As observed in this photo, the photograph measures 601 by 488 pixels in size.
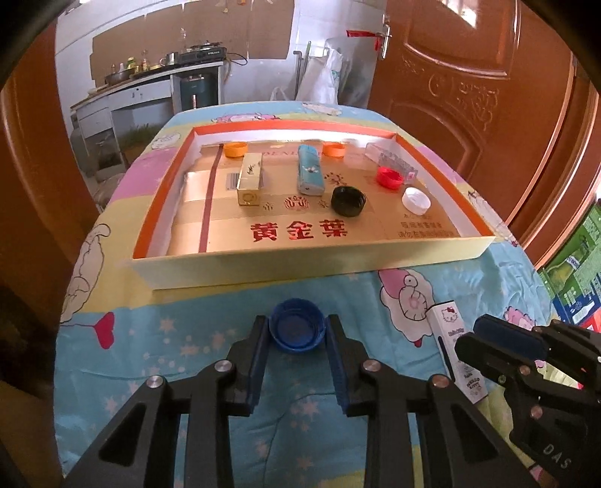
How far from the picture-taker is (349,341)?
96mm

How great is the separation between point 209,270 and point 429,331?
0.486ft

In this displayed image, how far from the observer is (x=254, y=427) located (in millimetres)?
94

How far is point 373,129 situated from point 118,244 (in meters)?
0.35

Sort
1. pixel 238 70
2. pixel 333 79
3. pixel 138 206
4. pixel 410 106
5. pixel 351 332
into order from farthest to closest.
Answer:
pixel 238 70, pixel 333 79, pixel 410 106, pixel 138 206, pixel 351 332

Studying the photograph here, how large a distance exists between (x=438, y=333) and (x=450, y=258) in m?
0.08

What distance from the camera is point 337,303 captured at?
0.471 ft

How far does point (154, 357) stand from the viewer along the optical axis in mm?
108

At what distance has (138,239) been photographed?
4.72 inches

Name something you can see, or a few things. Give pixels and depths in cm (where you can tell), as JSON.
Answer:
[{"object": "gold box", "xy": [249, 180], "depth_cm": 18.2}, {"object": "shallow cardboard tray", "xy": [300, 262], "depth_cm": 13.7}, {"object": "clear box", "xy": [393, 163]}, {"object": "blue bottle cap", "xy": [297, 329], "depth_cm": 12.3}, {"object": "blue box", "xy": [309, 174], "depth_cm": 20.5}]

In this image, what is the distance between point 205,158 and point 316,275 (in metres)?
0.20

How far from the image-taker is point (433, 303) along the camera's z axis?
14.9cm

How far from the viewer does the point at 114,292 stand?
0.13 m

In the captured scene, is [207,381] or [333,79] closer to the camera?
[207,381]

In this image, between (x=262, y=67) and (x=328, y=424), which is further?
(x=262, y=67)

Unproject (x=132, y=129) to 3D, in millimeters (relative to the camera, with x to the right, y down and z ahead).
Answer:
(-1337, -1072, 1266)

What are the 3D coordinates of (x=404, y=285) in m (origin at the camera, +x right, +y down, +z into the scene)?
(0.078, 0.017, 0.157)

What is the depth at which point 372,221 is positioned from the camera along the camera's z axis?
195 mm
